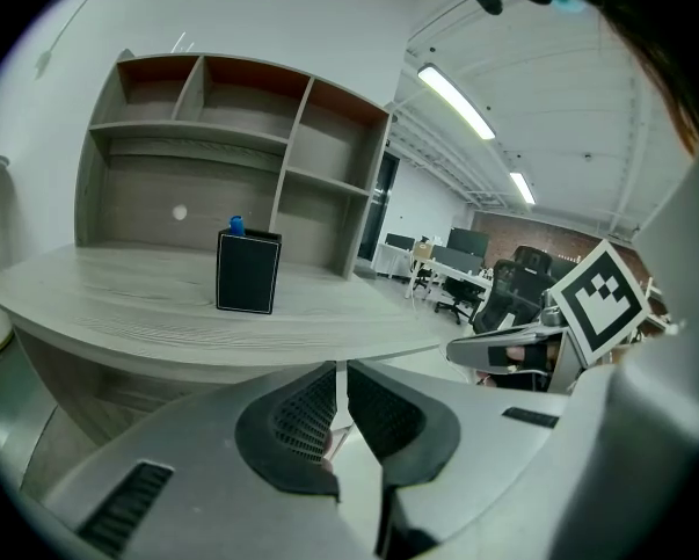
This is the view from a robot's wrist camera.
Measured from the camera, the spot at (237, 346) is 175 mm away.
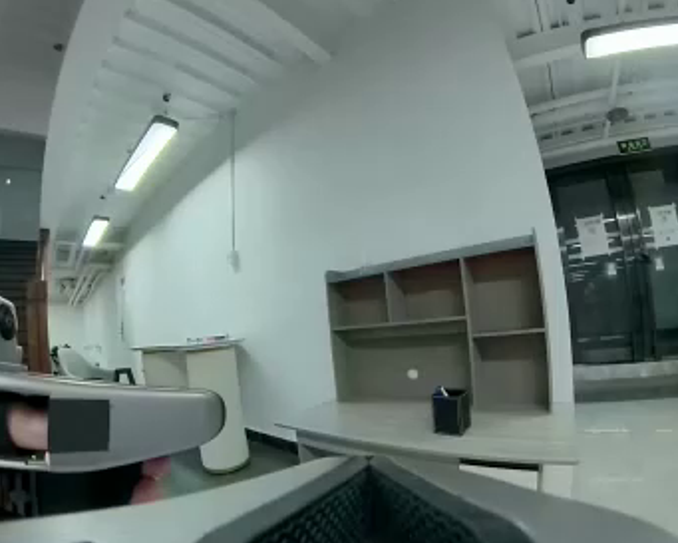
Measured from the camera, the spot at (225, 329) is 2116 mm away.
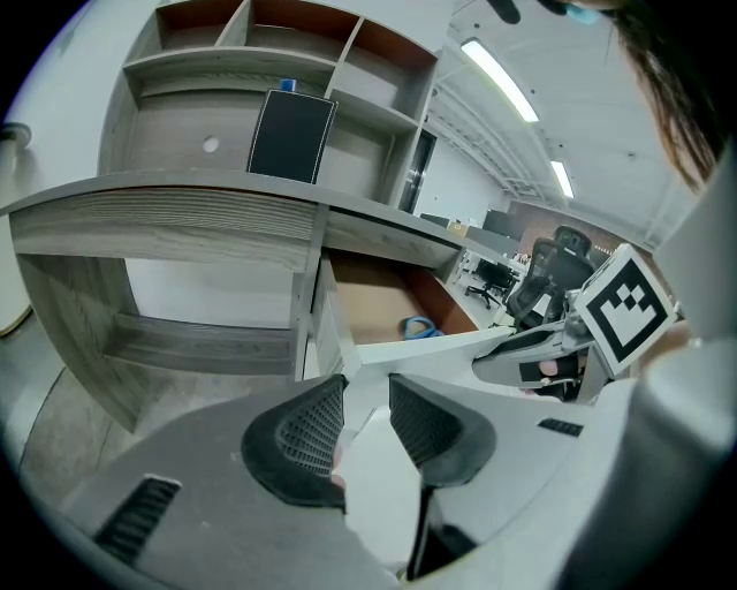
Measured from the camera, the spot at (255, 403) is 67 mm away.
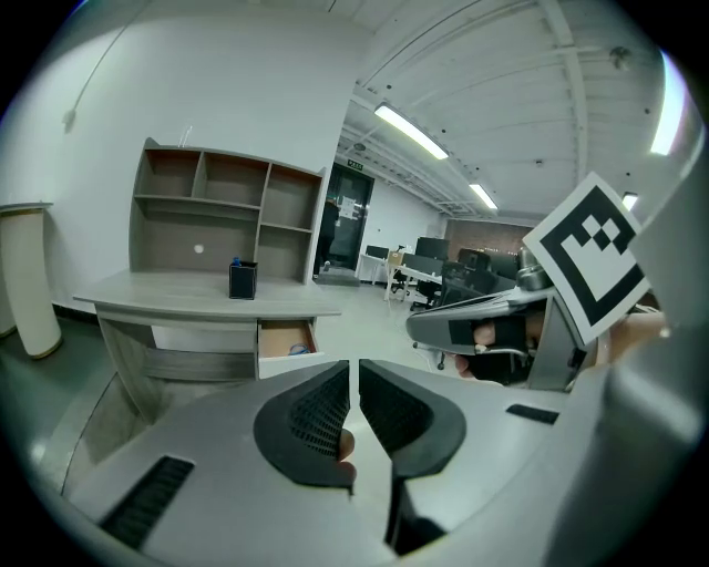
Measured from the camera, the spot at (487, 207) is 3718 mm away.
